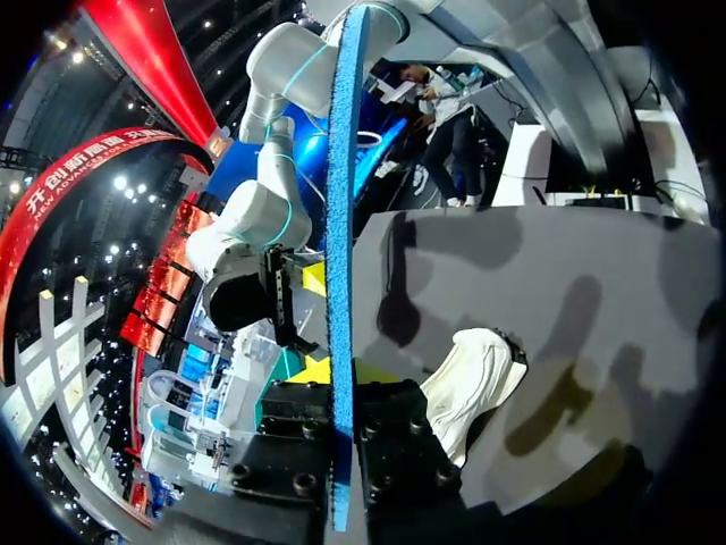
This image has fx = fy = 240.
Input: Is it more than 0.03 m from the camera to the insole located at [342, 261]?
A: No B: Yes
Output: B: Yes
Input: How far is pixel [347, 332] from the shoe located at [471, 387]?
A: 0.25 m B: 0.41 m
Output: A: 0.25 m
Input: Give me the range from the camera to pixel [448, 178].
A: 1.63 m B: 3.12 m
Output: A: 1.63 m
Input: is the shoe located at [471, 387] closer than 0.2 m to the camera
A: Yes B: No
Output: B: No
Input: Guess how far pixel [368, 156] is from the lens.
A: 4.90 m B: 2.46 m
Output: B: 2.46 m
Input: Tell me the distance from the viewpoint to pixel [436, 179].
A: 0.90 m B: 1.66 m C: 5.73 m D: 3.09 m
Output: B: 1.66 m
Input: Report the depth value at pixel [347, 332].
A: 0.16 m B: 0.11 m C: 0.07 m D: 0.05 m
Output: C: 0.07 m
Input: Of pixel [550, 361] and pixel [187, 281], which lies nearer to the camera?
A: pixel [187, 281] B: pixel [550, 361]
Output: B: pixel [550, 361]
